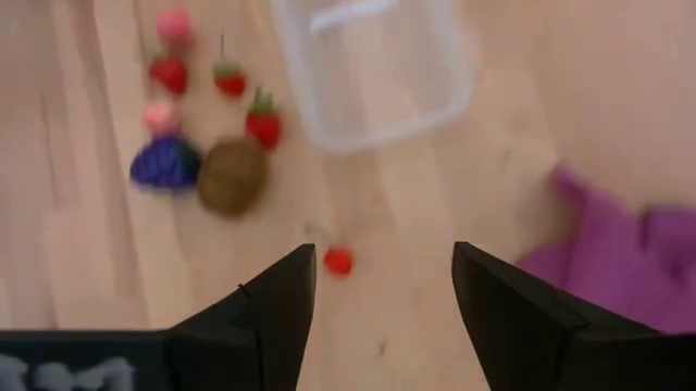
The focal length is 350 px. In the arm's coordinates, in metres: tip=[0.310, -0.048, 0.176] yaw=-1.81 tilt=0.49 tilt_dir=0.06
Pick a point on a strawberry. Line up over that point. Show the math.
Strawberry: at (264, 124)
Where the gripper would land: (397, 244)
Error right in the picture ~ -0.105 m
Error up in the picture ~ 0.097 m
Picture right, in the arm's axes = (cos(yaw), sin(yaw)) = (cos(-1.81), sin(-1.81)) = (-0.237, -0.972)
Picture up, in the arm's axes = (-sin(yaw), cos(yaw)) = (0.972, -0.237)
Move = error right * picture right + error up * picture up = -0.105 * (-0.237, -0.972) + 0.097 * (0.972, -0.237) = (0.119, 0.079) m
Goal = tip + move = (0.310, -0.048) + (0.119, 0.079) = (0.429, 0.031) m
Length of the move = sqrt(0.119**2 + 0.079**2) = 0.143 m
Lined up before the move (within 0.02 m)? 0.143 >= 0.02, so no
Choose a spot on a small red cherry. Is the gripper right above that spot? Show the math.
Small red cherry: at (339, 254)
Where the gripper would land: (397, 244)
Error right in the picture ~ -0.046 m
Error up in the picture ~ -0.009 m
Picture right, in the arm's axes = (cos(yaw), sin(yaw)) = (cos(-1.81), sin(-1.81)) = (-0.237, -0.972)
Picture up, in the arm's axes = (-sin(yaw), cos(yaw)) = (0.972, -0.237)
Move = error right * picture right + error up * picture up = -0.046 * (-0.237, -0.972) + (-0.009) * (0.972, -0.237) = (0.002, 0.047) m
Goal = tip + move = (0.310, -0.048) + (0.002, 0.047) = (0.312, -0.001) m
Length of the move = sqrt(0.002**2 + 0.047**2) = 0.047 m
Lined up (within 0.02 m)? 0.047 >= 0.02, so no
